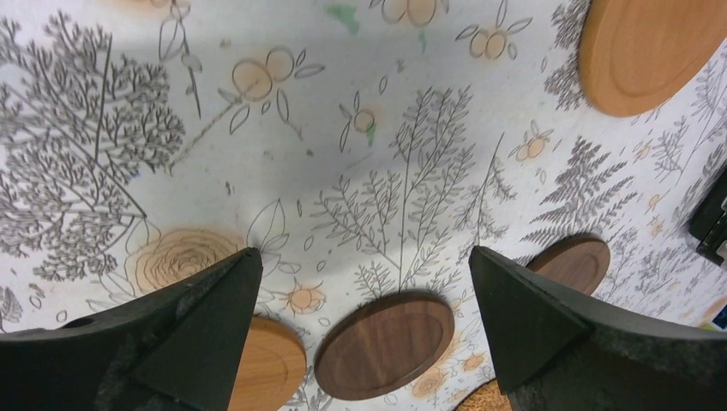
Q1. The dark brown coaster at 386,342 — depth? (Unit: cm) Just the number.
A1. 21.3

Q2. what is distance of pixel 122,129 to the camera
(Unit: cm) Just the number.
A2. 10.9

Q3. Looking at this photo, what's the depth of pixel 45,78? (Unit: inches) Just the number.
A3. 3.8

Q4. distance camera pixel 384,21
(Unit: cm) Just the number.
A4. 12.0

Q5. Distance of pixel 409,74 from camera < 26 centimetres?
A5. yes

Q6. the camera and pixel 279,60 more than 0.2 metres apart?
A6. no

